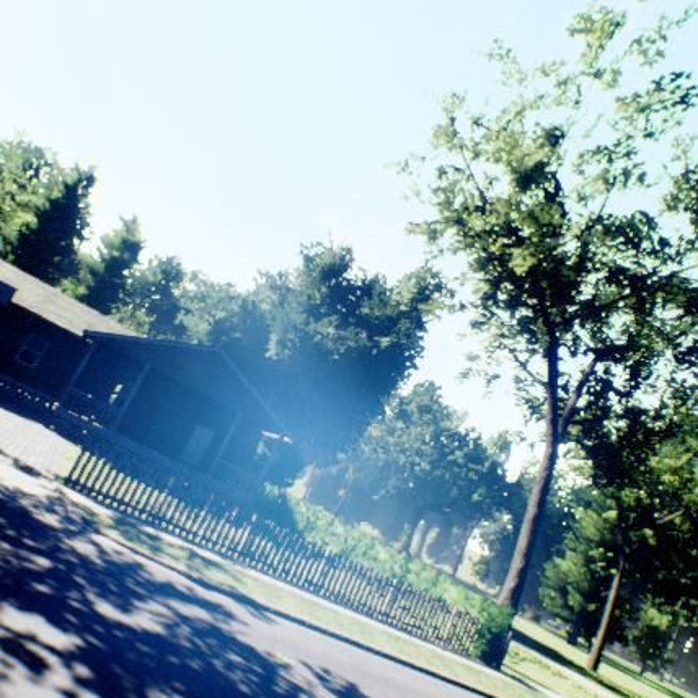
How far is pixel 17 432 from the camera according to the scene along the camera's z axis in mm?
16079

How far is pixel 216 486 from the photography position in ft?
80.1

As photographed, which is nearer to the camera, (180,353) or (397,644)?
(397,644)

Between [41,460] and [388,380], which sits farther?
[388,380]

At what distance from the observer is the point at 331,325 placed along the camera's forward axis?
41.3 metres

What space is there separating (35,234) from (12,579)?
58.4 metres

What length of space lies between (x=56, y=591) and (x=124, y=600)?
109 cm

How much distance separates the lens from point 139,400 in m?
27.5

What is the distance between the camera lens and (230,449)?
29.8 meters

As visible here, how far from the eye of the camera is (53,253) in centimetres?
5433

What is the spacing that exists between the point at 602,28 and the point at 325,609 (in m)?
18.8

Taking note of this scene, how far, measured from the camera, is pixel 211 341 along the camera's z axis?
150 feet

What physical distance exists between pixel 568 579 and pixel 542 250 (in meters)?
62.5

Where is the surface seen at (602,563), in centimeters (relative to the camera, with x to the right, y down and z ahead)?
(2997, 2594, 6618)

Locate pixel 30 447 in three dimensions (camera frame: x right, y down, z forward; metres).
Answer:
(-9.68, 2.99, 14.66)

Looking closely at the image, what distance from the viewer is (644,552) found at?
218ft

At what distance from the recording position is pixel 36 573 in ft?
20.2

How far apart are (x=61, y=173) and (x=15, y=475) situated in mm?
56803

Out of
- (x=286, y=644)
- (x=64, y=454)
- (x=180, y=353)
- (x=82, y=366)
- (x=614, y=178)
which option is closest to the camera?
(x=286, y=644)

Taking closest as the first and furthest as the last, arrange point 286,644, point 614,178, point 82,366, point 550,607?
point 286,644, point 614,178, point 82,366, point 550,607

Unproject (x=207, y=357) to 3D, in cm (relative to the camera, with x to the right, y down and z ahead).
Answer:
(-690, 46, 2452)

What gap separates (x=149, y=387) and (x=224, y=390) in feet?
19.1

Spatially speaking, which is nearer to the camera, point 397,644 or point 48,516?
point 48,516
